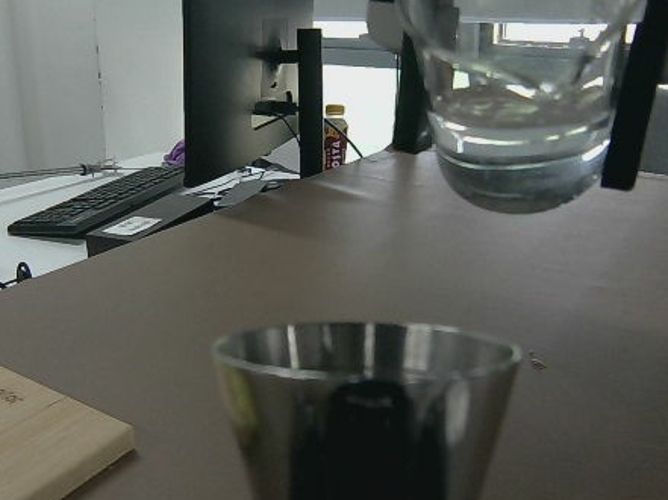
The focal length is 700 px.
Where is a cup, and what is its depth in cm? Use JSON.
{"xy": [520, 115], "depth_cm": 14.7}
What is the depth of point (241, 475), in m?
0.430
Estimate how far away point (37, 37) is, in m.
2.414
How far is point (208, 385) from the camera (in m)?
0.531
